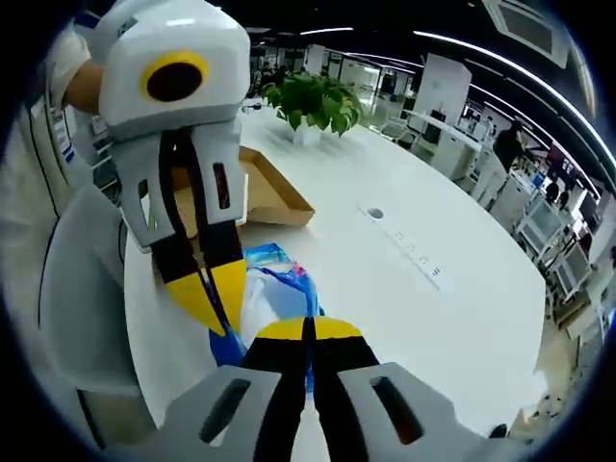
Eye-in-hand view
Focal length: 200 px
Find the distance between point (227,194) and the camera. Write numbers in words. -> Four inches
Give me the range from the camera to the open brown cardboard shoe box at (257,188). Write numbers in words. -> Eighteen inches
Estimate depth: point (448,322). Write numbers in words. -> Twelve inches
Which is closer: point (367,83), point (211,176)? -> Point (211,176)
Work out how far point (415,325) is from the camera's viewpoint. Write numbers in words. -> Eleven inches
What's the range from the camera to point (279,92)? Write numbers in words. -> Twenty-four inches
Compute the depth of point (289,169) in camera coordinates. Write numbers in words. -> Twenty-four inches
